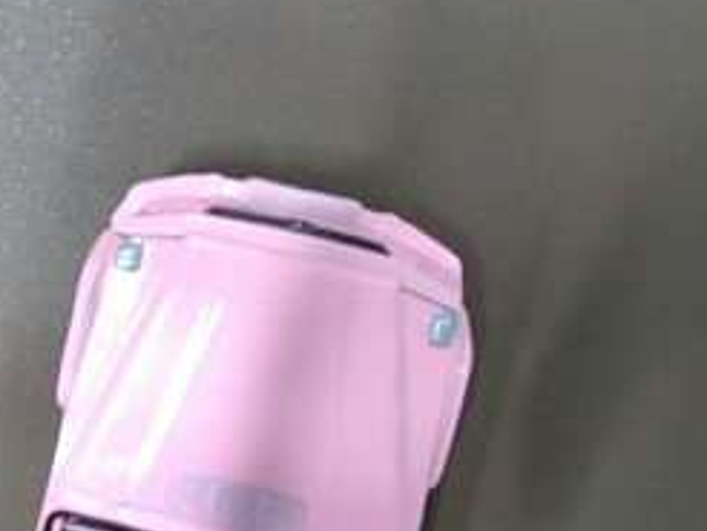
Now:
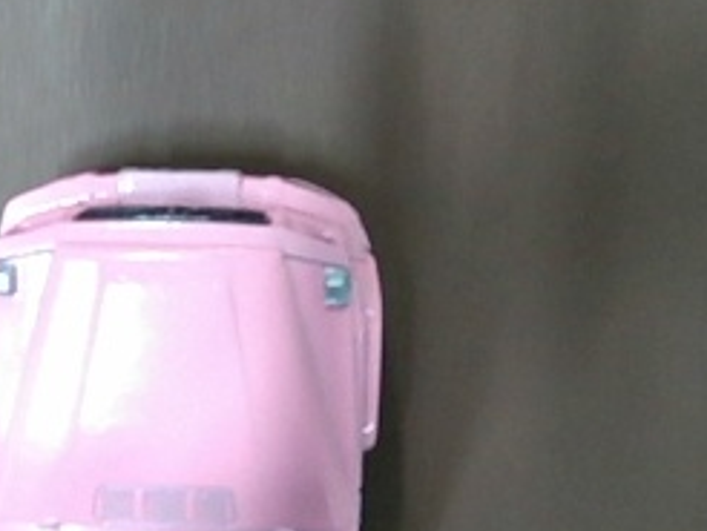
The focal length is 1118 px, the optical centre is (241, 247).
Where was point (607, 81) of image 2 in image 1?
[468, 518]
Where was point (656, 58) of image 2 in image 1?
[512, 507]
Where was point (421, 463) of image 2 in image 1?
out of view
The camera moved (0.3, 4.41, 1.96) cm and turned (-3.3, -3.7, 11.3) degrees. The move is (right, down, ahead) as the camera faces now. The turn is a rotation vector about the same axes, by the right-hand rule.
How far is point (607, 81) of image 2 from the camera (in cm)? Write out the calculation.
In image 1: (468, 518)
Lens distortion: small
With the camera's turn undone = (468, 518) rotated by (3.3, 3.7, -11.3) degrees = (584, 398)
Shift in y = 398 - 81 = 317 px
Pixels from centre = 398 - 247 = 151 px
Depth = (focal length · move down - pixels from centre · move ahead) / shift = (1118 · 4.41 - 151 · 1.96) / 317 = (4930.38 - 295.96) / 317 = 4634.42 / 317 = 14.6 cm
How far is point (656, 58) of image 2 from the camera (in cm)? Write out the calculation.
In image 1: (512, 507)
Lens distortion: small
With the camera's turn undone = (512, 507) rotated by (3.3, 3.7, -11.3) degrees = (626, 379)
Shift in y = 379 - 58 = 321 px
Pixels from centre = 379 - 247 = 132 px
Depth = (focal length · move down - pixels from centre · move ahead) / shift = (1118 · 4.41 - 132 · 1.96) / 321 = (4930.38 - 258.72) / 321 = 4671.66 / 321 = 14.6 cm
